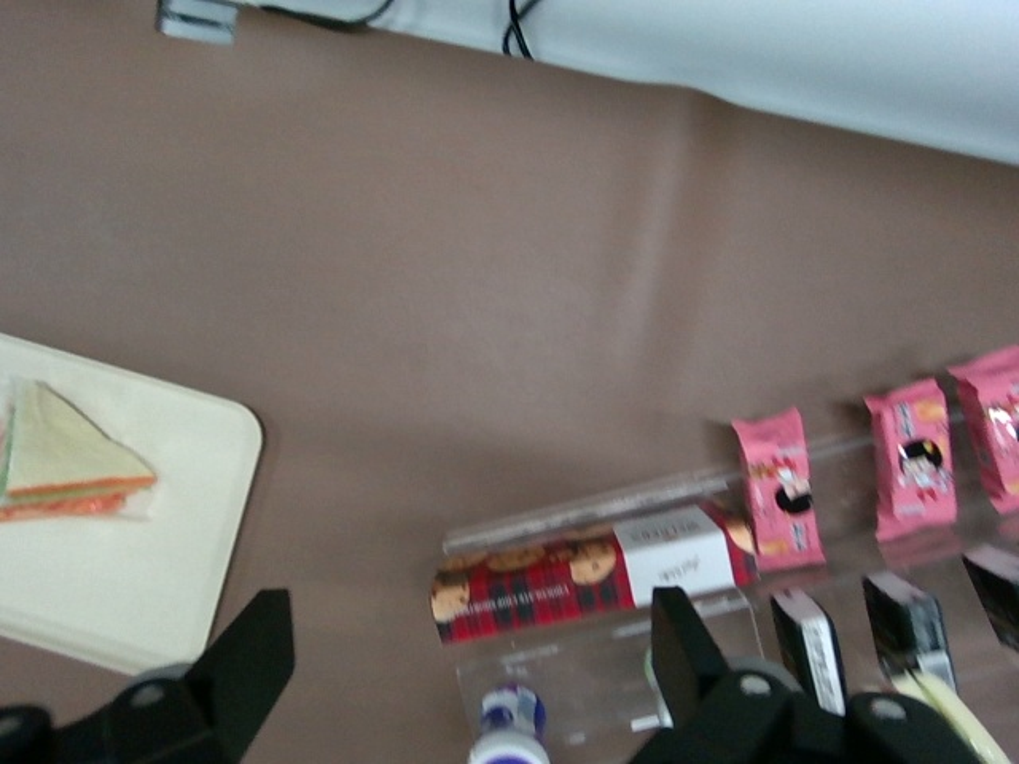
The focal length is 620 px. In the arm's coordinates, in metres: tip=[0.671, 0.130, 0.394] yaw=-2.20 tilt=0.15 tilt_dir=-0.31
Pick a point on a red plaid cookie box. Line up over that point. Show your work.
Red plaid cookie box: pixel (558, 581)
Going straight down, the gripper lands at: (531, 448)
Error right in the picture ≈ 0.021 m
Error up in the picture ≈ -0.086 m
Picture right, in the arm's axes = (cos(yaw), sin(yaw)) = (cos(-2.20), sin(-2.20)) = (-0.589, -0.808)
Picture up, in the arm's axes = (-sin(yaw), cos(yaw)) = (0.808, -0.589)
Move = error right × picture right + error up × picture up = 0.021 × (-0.589, -0.808) + (-0.086) × (0.808, -0.589) = (-0.082, 0.034) m
Goal = tip + move = (0.671, 0.130) + (-0.082, 0.034) = (0.589, 0.164) m
Length of the move = √((-0.082)² + 0.034²) = 0.089 m
Lined up before the move (within 0.02 m)? 0.089 ≥ 0.02, so no
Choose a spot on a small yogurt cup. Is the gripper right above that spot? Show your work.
Small yogurt cup: pixel (510, 725)
Going straight down, the gripper lands at: (531, 448)
Error right in the picture ≈ -0.014 m
Error up in the picture ≈ -0.177 m
Picture right, in the arm's axes = (cos(yaw), sin(yaw)) = (cos(-2.20), sin(-2.20)) = (-0.589, -0.808)
Picture up, in the arm's axes = (-sin(yaw), cos(yaw)) = (0.808, -0.589)
Move = error right × picture right + error up × picture up = -0.014 × (-0.589, -0.808) + (-0.177) × (0.808, -0.589) = (-0.135, 0.116) m
Goal = tip + move = (0.671, 0.130) + (-0.135, 0.116) = (0.536, 0.246) m
Length of the move = √((-0.135)² + 0.116²) = 0.178 m
Lined up (within 0.02 m)? 0.178 ≥ 0.02, so no
